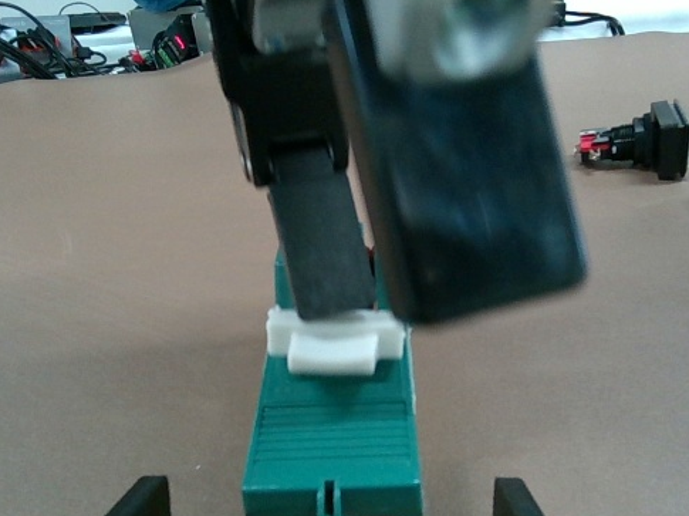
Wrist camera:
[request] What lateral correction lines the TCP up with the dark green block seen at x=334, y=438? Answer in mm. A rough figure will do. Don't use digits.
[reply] right three millimetres
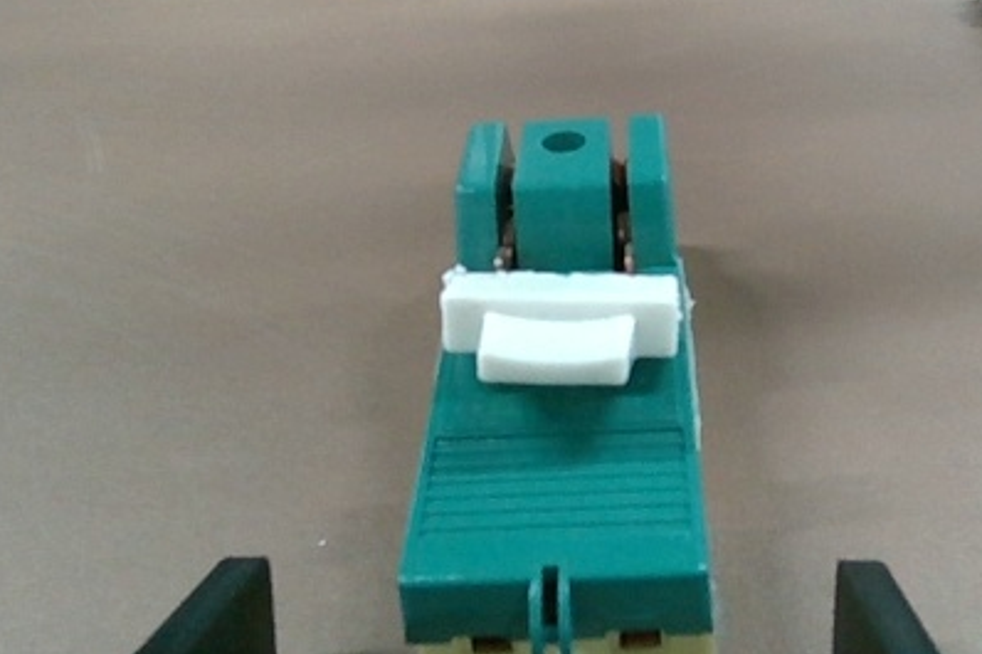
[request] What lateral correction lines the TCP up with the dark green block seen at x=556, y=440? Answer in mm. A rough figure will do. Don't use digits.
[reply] right two millimetres
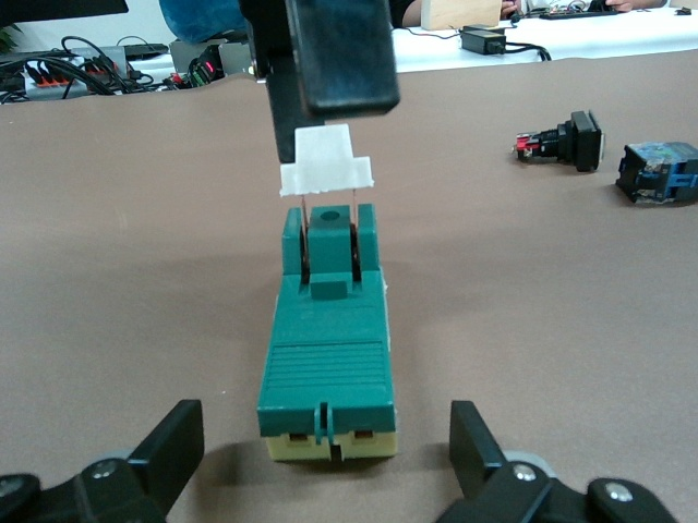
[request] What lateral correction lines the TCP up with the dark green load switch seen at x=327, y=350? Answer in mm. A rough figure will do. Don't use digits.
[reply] right two millimetres
